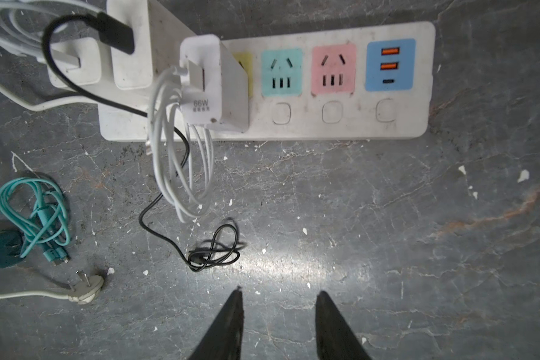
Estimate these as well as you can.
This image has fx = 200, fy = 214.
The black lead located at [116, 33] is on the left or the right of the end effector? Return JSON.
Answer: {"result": "left"}
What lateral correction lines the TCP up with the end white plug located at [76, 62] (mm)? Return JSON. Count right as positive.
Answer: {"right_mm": -131}
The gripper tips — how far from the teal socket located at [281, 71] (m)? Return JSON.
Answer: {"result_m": 0.16}
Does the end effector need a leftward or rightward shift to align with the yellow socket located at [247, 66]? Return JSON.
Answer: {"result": "left"}
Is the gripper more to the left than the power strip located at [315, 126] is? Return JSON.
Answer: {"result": true}
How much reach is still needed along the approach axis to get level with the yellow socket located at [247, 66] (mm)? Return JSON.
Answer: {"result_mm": 133}
